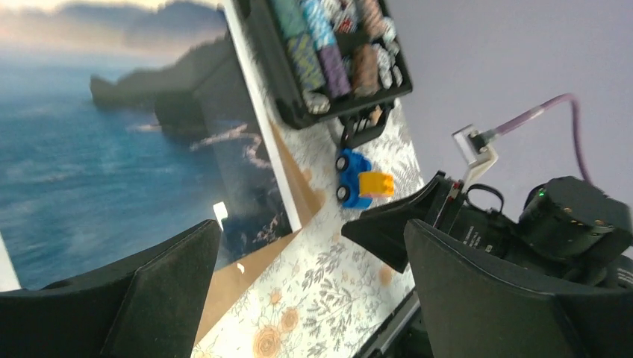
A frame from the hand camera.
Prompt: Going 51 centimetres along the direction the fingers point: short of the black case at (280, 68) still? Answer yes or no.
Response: no

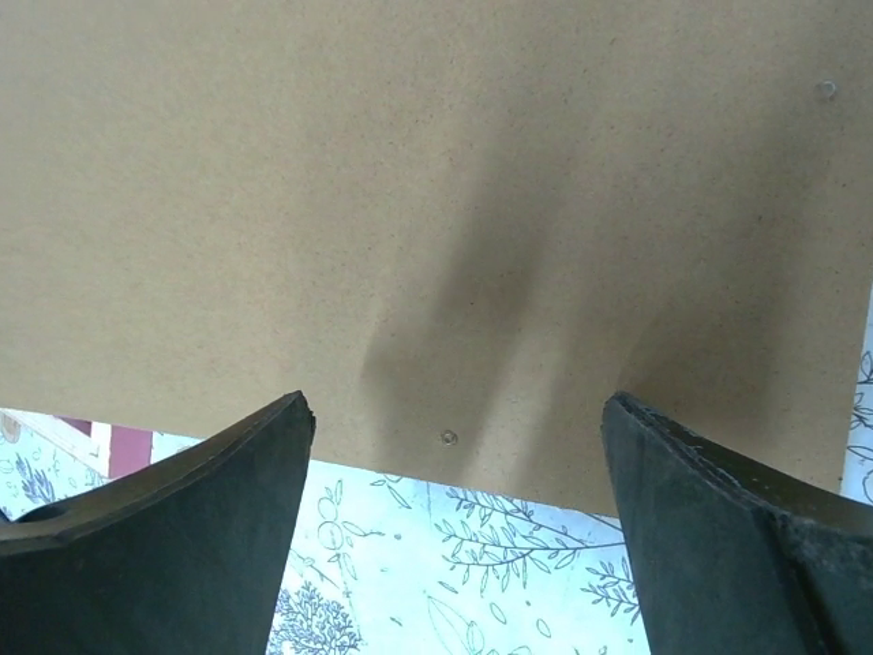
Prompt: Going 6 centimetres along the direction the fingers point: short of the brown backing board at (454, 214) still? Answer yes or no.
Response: no

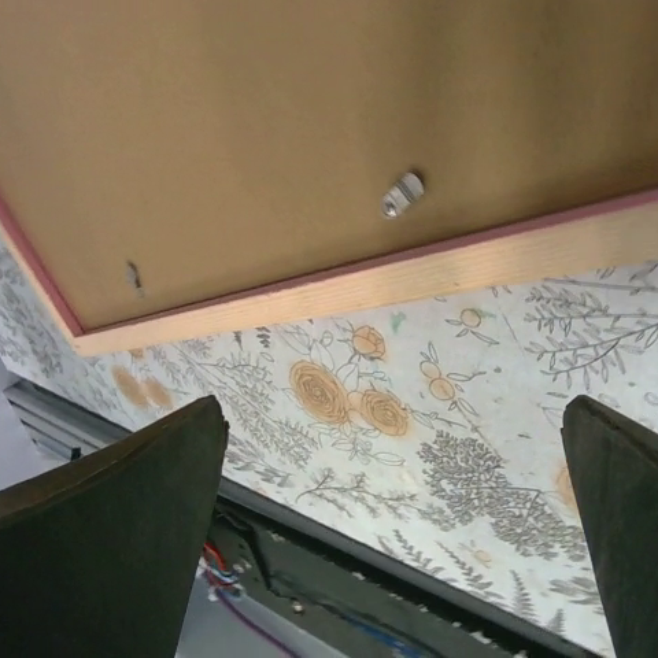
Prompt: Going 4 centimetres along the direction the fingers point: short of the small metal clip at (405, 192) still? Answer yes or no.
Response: yes

